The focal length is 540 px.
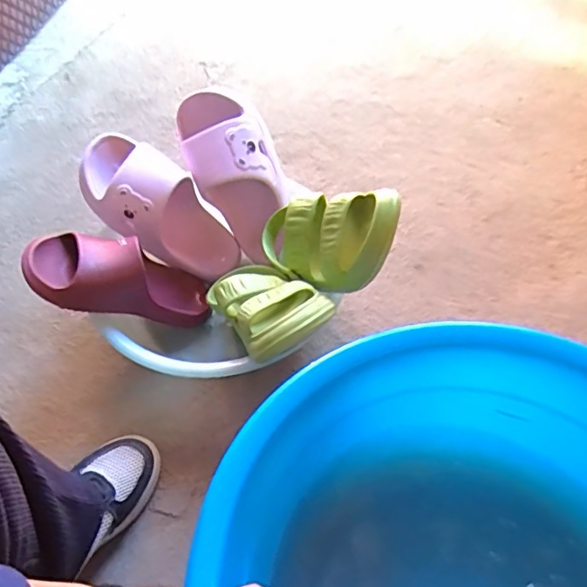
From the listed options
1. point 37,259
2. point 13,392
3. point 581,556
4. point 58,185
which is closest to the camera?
point 581,556

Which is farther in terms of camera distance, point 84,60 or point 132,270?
point 84,60

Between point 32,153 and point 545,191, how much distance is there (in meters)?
0.86

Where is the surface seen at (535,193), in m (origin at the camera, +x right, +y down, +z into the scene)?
(0.373, -0.155, 0.868)

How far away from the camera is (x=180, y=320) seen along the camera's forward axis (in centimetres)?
70.2

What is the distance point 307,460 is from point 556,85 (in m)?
0.88

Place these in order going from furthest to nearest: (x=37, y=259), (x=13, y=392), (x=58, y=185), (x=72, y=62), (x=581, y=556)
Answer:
1. (x=72, y=62)
2. (x=58, y=185)
3. (x=13, y=392)
4. (x=37, y=259)
5. (x=581, y=556)

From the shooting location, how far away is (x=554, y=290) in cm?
75.8

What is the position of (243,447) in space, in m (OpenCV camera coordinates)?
(-0.043, 0.132, 0.457)

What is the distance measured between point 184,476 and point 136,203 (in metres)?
0.34

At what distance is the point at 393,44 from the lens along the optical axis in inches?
45.00

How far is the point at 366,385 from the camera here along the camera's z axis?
1.727 ft

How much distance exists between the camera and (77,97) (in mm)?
1053

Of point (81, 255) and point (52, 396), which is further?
point (52, 396)

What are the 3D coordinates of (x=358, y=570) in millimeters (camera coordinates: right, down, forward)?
(63, 272, 527)

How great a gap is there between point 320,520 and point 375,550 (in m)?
0.06

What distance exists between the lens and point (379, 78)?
1.06m

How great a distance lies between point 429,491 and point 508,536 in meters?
0.08

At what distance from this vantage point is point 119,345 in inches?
23.32

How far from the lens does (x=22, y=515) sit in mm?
338

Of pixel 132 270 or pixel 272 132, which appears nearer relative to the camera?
pixel 132 270

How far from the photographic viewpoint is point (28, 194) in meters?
0.88

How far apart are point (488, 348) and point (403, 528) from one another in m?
0.20
